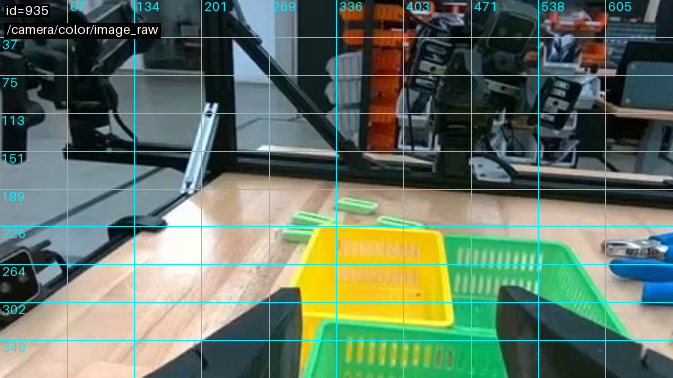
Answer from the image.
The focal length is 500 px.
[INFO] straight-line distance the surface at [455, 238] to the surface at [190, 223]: 32cm
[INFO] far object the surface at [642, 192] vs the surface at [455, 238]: the surface at [642, 192]
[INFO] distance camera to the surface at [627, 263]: 49cm
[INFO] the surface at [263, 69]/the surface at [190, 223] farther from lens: the surface at [263, 69]
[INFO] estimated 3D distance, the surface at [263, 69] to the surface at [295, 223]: 27cm
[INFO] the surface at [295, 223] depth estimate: 60cm
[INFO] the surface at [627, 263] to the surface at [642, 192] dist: 28cm
